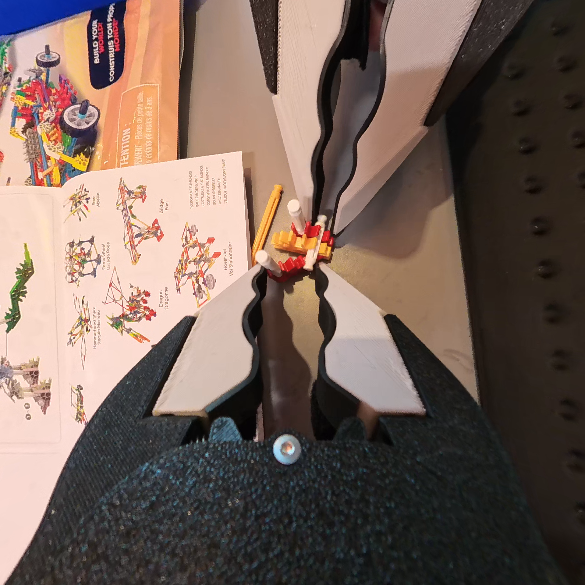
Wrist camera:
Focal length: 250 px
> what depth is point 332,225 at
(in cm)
13.9 cm.
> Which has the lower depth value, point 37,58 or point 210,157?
Point 210,157.
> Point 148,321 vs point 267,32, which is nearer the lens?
Point 267,32.
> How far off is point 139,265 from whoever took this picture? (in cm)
15.7 cm.
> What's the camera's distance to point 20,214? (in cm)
17.5 cm.
